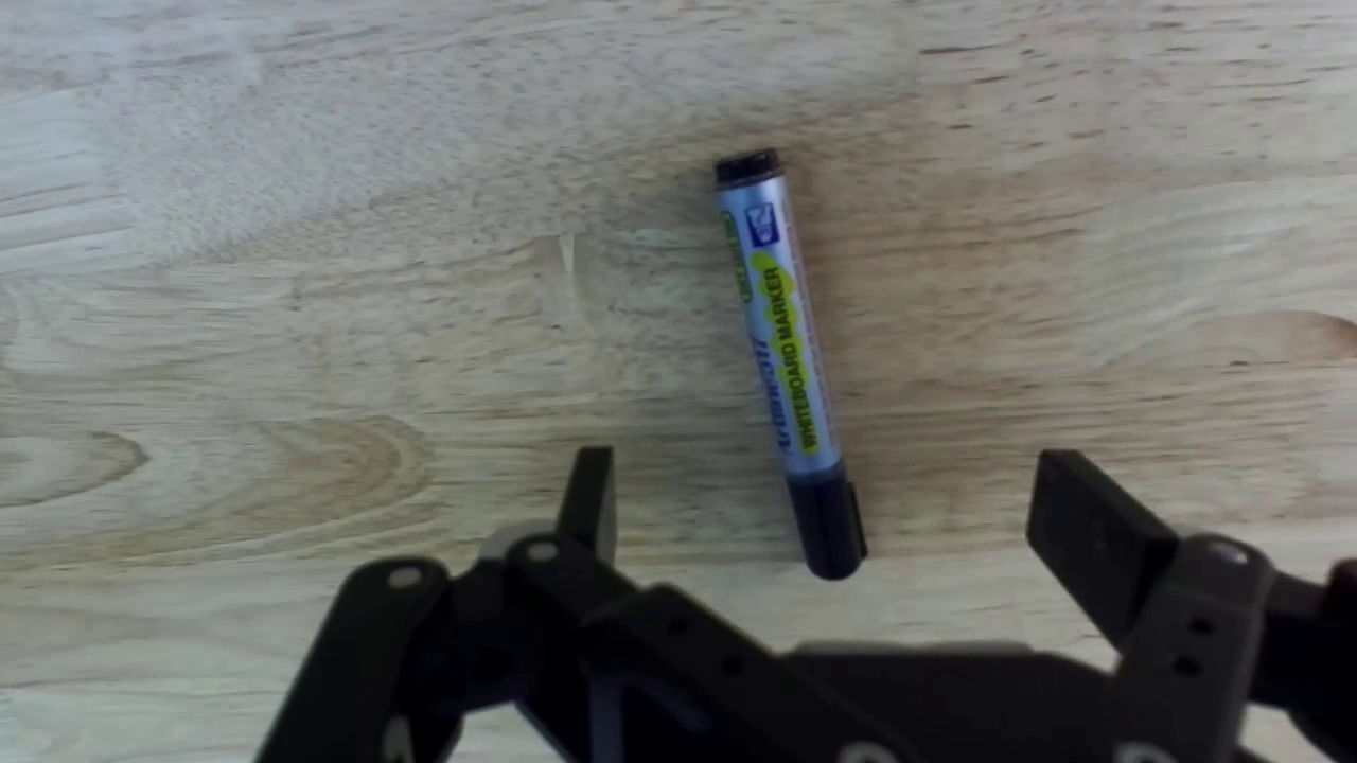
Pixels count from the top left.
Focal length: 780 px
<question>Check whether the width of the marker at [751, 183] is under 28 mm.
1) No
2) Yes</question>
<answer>2) Yes</answer>
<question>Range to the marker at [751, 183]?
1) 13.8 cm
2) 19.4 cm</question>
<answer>2) 19.4 cm</answer>
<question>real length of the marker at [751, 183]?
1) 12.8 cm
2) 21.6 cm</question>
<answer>1) 12.8 cm</answer>
